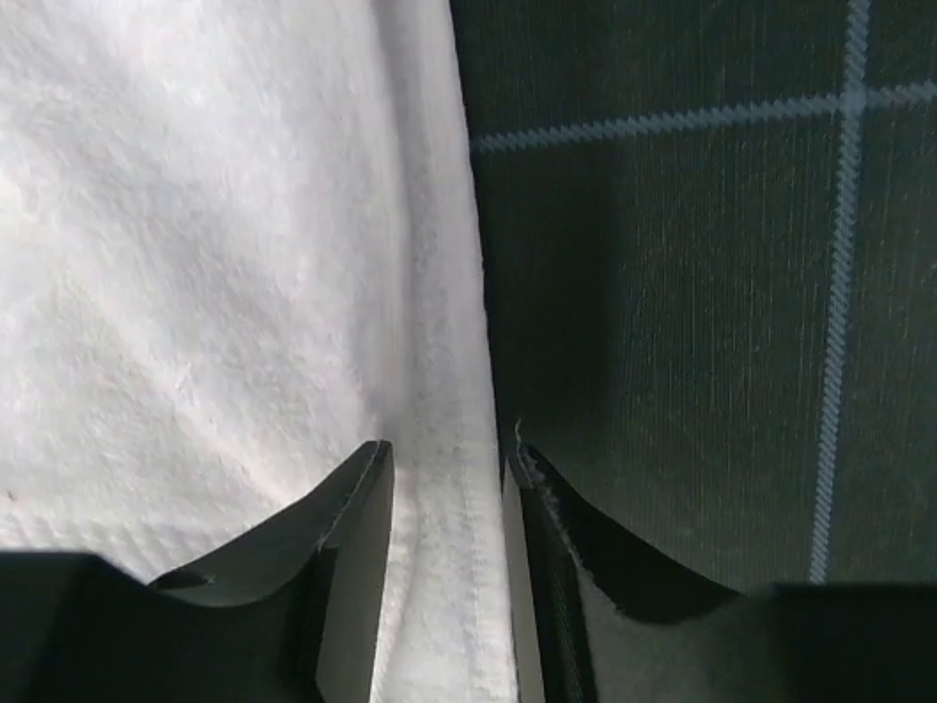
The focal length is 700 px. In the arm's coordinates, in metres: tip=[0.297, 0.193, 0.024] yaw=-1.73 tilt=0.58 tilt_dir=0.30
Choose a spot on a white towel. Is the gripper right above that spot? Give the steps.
White towel: at (154, 224)
Going straight down, the gripper lands at: (455, 449)
Offset right in the image ≈ -0.065 m
Offset up in the image ≈ 0.049 m
Image right, in the arm's axes = (cos(yaw), sin(yaw)) = (cos(-1.73), sin(-1.73)) = (-0.159, -0.987)
Image up, in the arm's axes = (-sin(yaw), cos(yaw)) = (0.987, -0.159)
Move = offset right · image right + offset up · image up = -0.065 · (-0.159, -0.987) + 0.049 · (0.987, -0.159) = (0.059, 0.056) m
New position = tip + move = (0.297, 0.193) + (0.059, 0.056) = (0.356, 0.249) m
Distance to move = √(0.059² + 0.056²) = 0.081 m
Lined up (within 0.02 m)? 0.081 ≥ 0.02, so no
